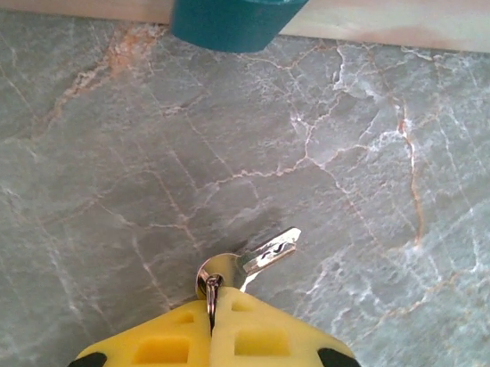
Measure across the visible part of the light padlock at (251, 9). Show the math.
Physical size ≈ 2.8 cm
Edge pixels: (172, 9), (301, 9)
Apparent size = 301 - 172 = 129 px
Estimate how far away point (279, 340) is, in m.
0.071
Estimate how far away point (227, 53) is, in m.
0.101
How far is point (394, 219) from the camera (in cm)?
10.5
